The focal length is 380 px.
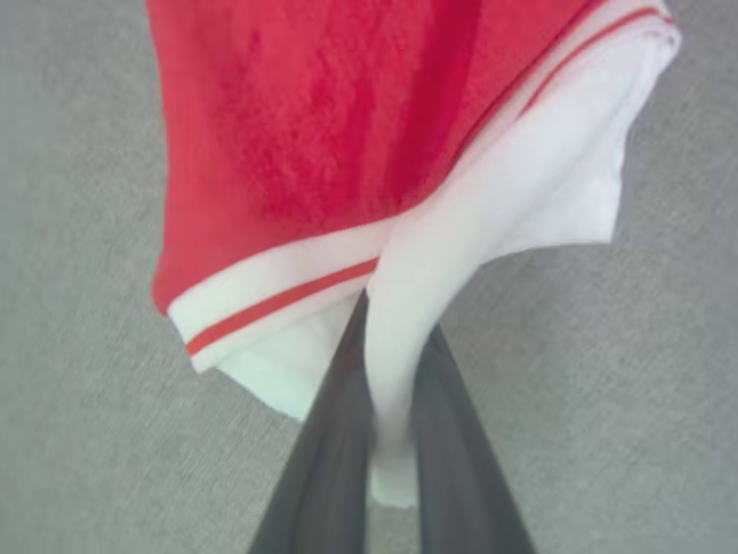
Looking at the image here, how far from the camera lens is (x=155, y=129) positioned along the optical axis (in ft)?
0.554

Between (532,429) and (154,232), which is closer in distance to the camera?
(532,429)

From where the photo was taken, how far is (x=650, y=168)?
0.120m

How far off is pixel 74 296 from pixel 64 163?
0.208 feet

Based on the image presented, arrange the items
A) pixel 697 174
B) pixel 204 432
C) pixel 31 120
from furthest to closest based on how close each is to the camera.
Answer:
pixel 31 120
pixel 204 432
pixel 697 174

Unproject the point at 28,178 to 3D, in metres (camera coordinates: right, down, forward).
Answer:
(-0.169, -0.049, 0.195)

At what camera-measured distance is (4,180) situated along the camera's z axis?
202mm

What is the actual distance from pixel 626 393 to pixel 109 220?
0.230m

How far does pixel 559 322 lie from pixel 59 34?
268 millimetres

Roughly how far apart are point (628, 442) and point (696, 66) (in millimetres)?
140

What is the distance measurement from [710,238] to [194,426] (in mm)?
220

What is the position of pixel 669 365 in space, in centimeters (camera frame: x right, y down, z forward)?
(11.2, 3.3, 12.8)

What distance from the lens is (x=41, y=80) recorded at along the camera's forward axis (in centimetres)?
19.2

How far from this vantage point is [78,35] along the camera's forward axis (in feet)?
0.601

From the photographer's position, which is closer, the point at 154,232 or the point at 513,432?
the point at 513,432

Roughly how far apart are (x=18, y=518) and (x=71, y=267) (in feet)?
0.481

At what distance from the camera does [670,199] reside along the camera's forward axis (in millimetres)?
120

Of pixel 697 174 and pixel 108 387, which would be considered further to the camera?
pixel 108 387

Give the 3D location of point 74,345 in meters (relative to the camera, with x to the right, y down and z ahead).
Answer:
(-0.139, 0.032, 0.189)

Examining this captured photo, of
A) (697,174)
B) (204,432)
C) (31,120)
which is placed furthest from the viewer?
(31,120)

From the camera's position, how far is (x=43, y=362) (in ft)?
0.644

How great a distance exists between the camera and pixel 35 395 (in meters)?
0.199

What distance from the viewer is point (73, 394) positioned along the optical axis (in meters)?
0.191
